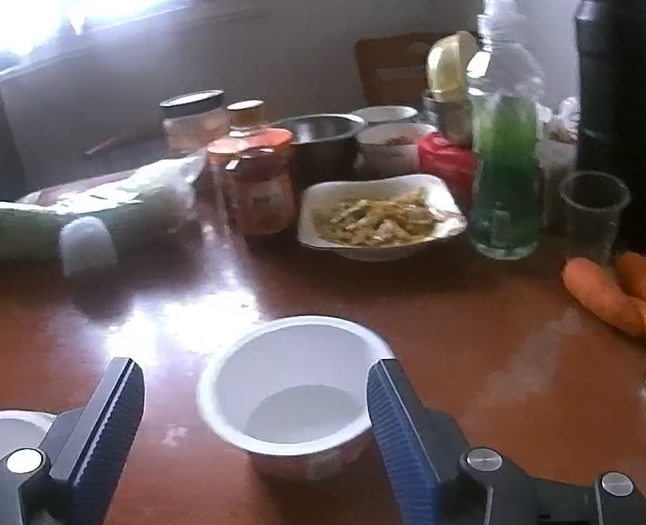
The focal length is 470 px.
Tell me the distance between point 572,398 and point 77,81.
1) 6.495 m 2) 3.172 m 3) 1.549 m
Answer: 3)
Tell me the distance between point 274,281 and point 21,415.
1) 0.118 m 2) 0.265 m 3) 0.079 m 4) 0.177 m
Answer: 2)
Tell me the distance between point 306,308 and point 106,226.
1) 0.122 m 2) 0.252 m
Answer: 2)
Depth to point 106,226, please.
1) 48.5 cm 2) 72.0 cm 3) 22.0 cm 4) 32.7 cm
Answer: 1)
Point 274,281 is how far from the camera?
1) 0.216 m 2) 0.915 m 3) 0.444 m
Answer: 3)
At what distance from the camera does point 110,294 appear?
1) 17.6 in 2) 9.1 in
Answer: 1)
